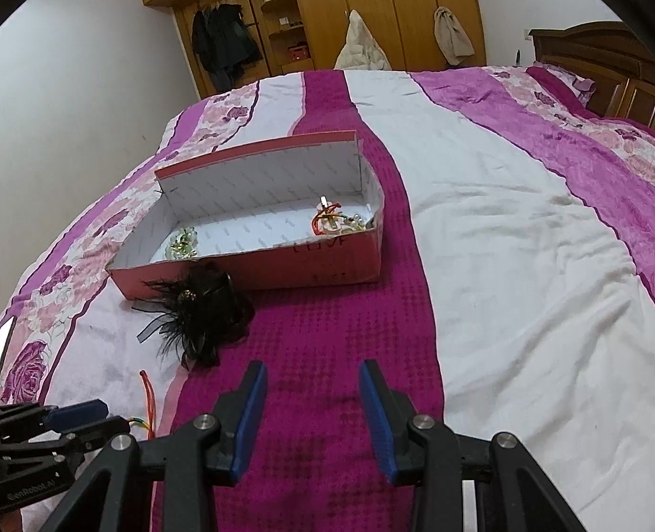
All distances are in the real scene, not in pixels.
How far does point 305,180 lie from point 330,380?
9.97 inches

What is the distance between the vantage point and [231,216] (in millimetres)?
363

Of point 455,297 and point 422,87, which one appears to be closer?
point 455,297

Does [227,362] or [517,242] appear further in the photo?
[517,242]

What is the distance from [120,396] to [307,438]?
16.4 centimetres

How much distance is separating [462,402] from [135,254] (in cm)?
35.5

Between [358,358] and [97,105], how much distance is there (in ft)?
7.768

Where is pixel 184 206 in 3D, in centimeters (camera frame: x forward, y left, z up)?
(37.0, 20.0, 8.9)

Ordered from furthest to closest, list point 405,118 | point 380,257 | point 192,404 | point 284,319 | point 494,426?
point 405,118 > point 380,257 > point 284,319 > point 192,404 > point 494,426

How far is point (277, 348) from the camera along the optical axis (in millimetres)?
195

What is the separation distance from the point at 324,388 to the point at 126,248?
0.272 m

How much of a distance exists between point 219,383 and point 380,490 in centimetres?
12.6

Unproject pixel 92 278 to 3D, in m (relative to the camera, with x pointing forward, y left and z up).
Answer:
(0.326, 0.349, -0.008)

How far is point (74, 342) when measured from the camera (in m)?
0.228

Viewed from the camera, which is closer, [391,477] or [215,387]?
[391,477]

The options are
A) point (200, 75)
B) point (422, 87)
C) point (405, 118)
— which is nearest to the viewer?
point (405, 118)

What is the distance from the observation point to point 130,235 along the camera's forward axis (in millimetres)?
282

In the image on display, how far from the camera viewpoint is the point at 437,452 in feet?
0.196

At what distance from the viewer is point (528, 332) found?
0.164 metres

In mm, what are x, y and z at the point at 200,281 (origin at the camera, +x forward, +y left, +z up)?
(210, 98, -10)

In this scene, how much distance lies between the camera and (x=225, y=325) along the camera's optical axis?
0.209 metres

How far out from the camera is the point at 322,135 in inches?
11.96

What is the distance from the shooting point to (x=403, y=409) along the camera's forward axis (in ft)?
0.267
